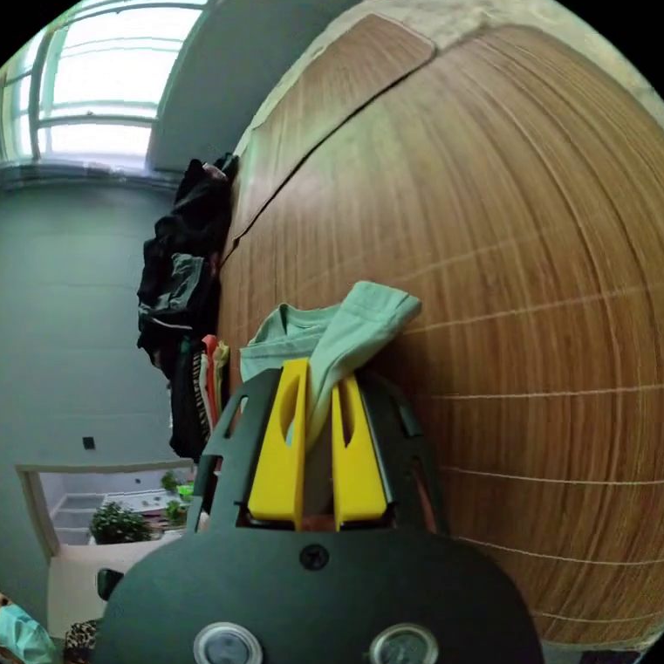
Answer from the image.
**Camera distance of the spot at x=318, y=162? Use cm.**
46.0cm

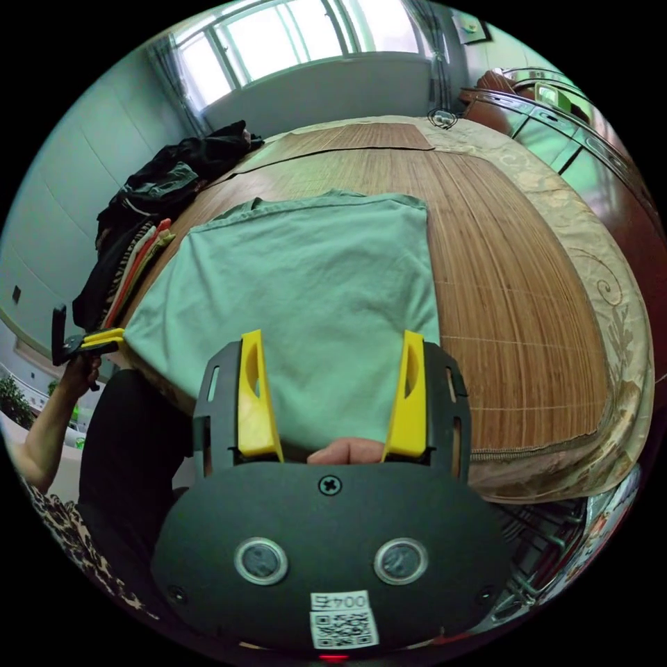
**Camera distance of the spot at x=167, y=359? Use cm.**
24.8cm

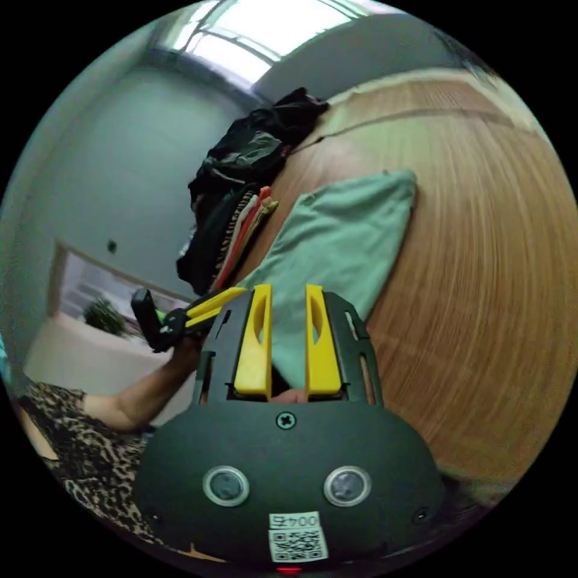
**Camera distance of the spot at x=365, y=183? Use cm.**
31.3cm

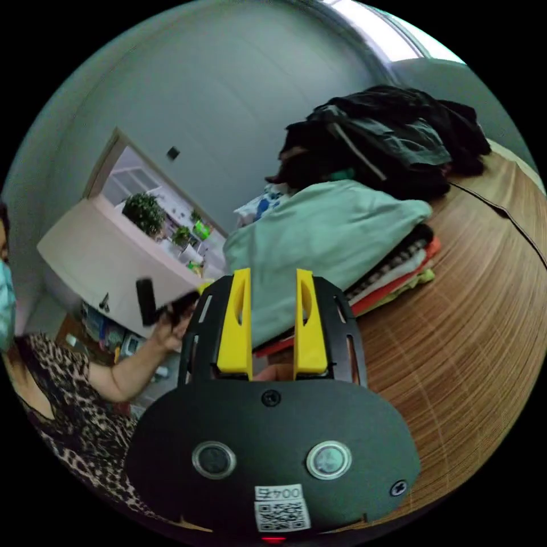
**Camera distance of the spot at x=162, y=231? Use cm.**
250.1cm

